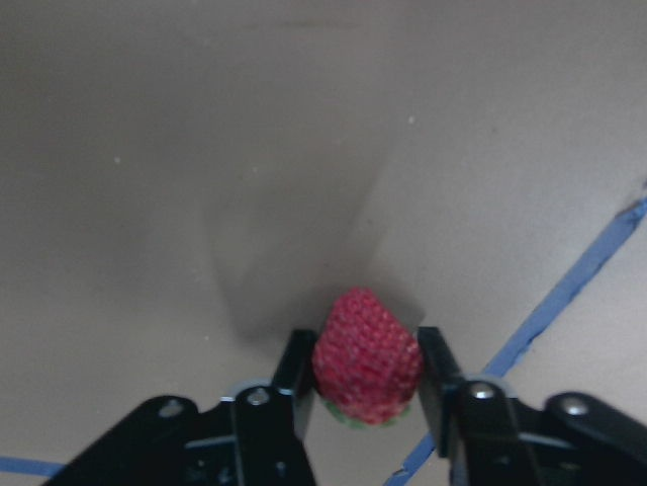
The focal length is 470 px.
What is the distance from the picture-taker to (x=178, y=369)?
0.15 metres

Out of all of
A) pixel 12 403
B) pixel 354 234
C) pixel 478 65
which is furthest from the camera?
pixel 12 403

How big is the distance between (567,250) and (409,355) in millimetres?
61

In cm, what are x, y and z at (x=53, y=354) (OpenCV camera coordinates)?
(-8.5, 3.5, 14.4)

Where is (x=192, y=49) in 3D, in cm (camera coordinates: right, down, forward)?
(-3.0, -4.1, 10.1)

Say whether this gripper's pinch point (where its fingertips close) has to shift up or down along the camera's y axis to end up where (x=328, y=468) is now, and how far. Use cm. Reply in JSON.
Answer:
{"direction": "down", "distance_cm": 5.5}

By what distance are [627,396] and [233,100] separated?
0.20m

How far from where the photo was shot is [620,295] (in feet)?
0.53

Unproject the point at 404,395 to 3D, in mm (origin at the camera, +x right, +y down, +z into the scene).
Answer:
(20, 42, 130)

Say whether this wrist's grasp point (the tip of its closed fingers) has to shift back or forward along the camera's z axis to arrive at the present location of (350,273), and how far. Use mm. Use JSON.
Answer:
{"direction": "back", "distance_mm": 19}

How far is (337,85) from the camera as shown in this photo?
4.31 inches

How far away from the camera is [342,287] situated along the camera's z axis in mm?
142

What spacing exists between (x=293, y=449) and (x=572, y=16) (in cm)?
11.0

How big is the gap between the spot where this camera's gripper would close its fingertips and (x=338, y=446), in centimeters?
5.2

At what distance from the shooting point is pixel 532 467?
3.14 inches

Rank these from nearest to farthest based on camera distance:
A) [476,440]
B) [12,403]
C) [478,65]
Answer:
1. [476,440]
2. [478,65]
3. [12,403]

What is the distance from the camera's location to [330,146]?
0.12 metres

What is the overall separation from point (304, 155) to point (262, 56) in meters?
0.03

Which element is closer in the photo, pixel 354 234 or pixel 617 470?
pixel 617 470

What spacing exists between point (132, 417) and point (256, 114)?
2.87 inches

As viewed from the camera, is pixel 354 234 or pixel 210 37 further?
pixel 354 234

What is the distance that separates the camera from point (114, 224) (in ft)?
0.40

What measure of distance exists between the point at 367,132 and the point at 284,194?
0.087ft

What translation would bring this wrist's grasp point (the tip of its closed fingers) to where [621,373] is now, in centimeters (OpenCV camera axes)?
(10.2, 1.3, 2.6)

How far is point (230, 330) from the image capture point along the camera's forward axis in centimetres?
14.7

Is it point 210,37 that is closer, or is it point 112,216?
point 210,37

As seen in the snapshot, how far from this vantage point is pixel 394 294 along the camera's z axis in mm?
147
